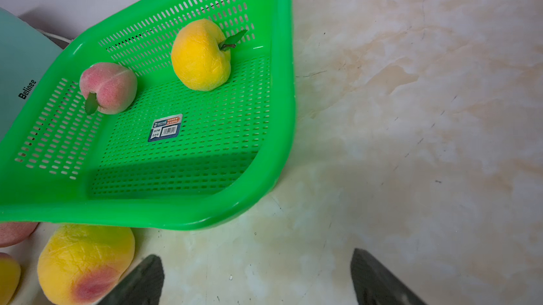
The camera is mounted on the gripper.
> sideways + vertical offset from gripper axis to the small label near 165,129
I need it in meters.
left: 0.132, down: 0.035
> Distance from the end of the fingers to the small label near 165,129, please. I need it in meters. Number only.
0.259
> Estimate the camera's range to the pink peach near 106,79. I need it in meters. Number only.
0.327
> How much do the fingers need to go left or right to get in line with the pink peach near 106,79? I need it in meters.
left: 0.228
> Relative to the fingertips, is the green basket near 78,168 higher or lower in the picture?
higher
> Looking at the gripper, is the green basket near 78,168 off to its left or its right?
left
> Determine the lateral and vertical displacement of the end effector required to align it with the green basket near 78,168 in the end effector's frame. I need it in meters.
left: 0.266, down: 0.089
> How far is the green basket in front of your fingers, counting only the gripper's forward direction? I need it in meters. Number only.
0.207
